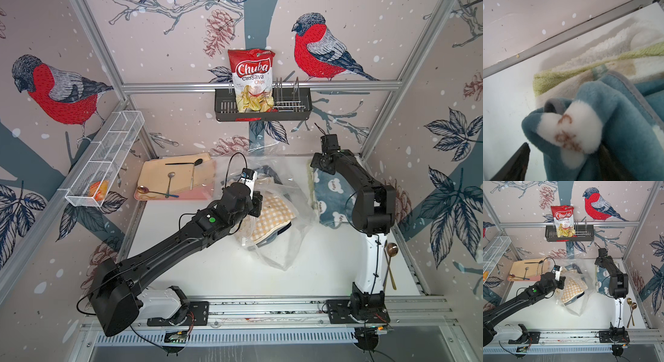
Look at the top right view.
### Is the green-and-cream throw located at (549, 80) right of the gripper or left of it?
left

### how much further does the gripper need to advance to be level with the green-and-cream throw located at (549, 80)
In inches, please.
approximately 4.0 inches

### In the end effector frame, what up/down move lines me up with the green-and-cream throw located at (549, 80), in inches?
0.8 inches up

